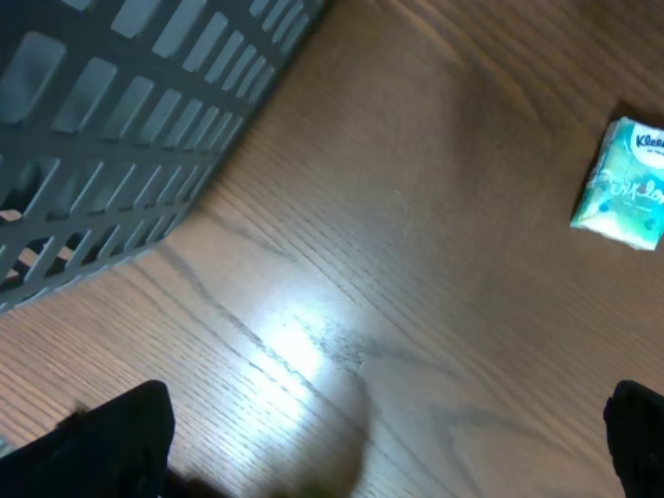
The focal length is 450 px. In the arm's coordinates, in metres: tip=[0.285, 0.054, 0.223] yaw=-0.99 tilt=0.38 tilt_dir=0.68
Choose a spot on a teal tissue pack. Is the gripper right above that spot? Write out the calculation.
Teal tissue pack: pixel (648, 157)
Spot straight below the gripper: (396, 270)
Error right in the picture ~ 0.158 m
Error up in the picture ~ 0.080 m
Picture right, in the arm's axes = (cos(yaw), sin(yaw)) = (cos(-0.99), sin(-0.99)) = (0.549, -0.836)
Picture up, in the arm's axes = (-sin(yaw), cos(yaw)) = (0.836, 0.549)
Move = error right * picture right + error up * picture up = 0.158 * (0.549, -0.836) + 0.080 * (0.836, 0.549) = (0.154, -0.088) m
New position = tip + move = (0.285, 0.054) + (0.154, -0.088) = (0.439, -0.034) m
Distance to move = sqrt(0.154**2 + (-0.088)**2) = 0.177 m
Lined up (within 0.02 m)? 0.177 >= 0.02, so no
